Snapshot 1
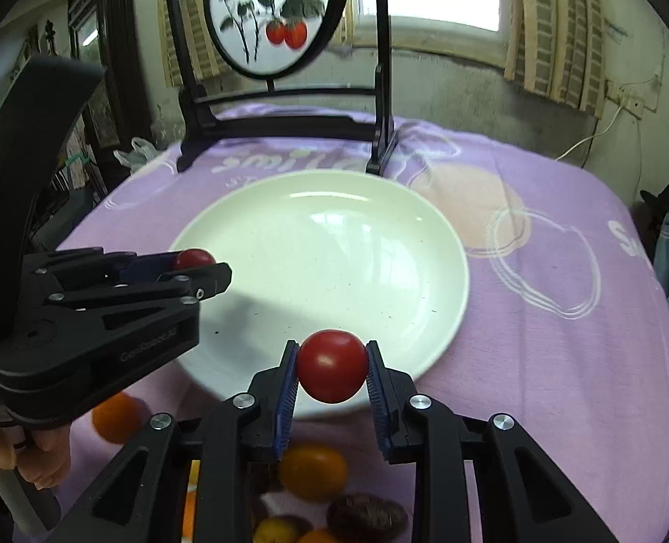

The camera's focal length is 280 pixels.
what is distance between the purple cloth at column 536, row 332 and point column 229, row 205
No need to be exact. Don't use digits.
three hundred seventeen millimetres
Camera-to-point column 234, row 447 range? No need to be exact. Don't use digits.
fifty-five millimetres
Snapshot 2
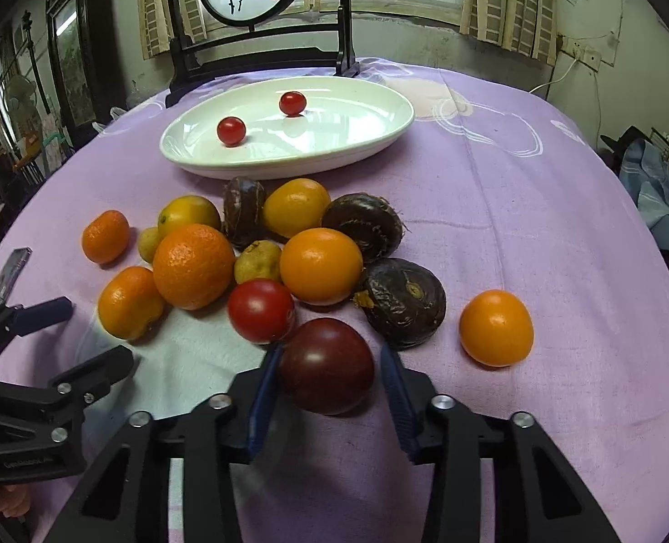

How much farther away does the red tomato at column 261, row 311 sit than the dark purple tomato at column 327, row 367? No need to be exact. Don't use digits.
twenty-three millimetres
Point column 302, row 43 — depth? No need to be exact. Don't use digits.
eight hundred eighteen millimetres
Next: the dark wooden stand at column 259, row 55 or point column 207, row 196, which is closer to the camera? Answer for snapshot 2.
point column 207, row 196
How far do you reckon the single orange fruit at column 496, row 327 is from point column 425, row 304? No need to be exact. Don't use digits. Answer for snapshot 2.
thirty-five millimetres
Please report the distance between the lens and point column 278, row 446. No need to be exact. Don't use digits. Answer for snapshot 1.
sixty-two millimetres
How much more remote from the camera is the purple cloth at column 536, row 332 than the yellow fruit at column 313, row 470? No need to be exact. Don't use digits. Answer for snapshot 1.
sixty-four millimetres
